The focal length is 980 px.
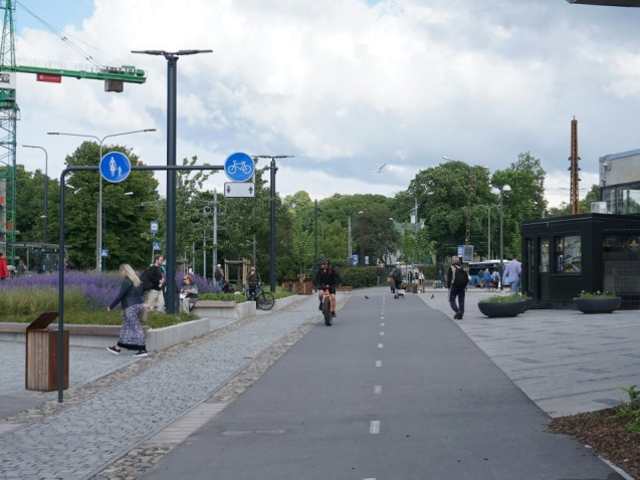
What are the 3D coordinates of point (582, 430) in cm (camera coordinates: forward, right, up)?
(928, 250, -181)

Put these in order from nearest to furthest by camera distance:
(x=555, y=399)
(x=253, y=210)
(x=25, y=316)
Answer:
(x=555, y=399)
(x=25, y=316)
(x=253, y=210)

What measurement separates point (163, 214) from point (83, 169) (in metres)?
34.9

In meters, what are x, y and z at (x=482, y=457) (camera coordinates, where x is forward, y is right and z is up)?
(8.21, 1.37, -1.83)

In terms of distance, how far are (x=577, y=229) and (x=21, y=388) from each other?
69.6 ft

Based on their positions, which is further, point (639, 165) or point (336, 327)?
point (639, 165)

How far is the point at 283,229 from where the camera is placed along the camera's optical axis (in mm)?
79334

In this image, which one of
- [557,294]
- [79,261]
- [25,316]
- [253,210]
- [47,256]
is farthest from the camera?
[79,261]

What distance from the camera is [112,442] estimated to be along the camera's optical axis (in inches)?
366

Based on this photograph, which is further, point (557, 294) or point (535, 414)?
point (557, 294)

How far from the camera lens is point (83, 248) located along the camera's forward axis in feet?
252

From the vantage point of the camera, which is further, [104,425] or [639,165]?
[639,165]

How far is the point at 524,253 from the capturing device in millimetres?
33696

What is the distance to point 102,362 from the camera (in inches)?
675

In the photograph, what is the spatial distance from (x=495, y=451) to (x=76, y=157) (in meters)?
73.3

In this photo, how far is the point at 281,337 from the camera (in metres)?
22.4

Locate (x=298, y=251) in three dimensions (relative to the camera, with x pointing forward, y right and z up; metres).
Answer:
(74.87, -1.61, -0.88)

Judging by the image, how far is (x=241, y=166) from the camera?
78.5 ft

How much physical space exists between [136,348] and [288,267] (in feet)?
176

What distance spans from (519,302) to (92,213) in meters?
53.1

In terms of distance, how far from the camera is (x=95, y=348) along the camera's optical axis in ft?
63.9

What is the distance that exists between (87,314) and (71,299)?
164 centimetres

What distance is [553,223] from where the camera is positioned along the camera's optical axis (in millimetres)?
32026
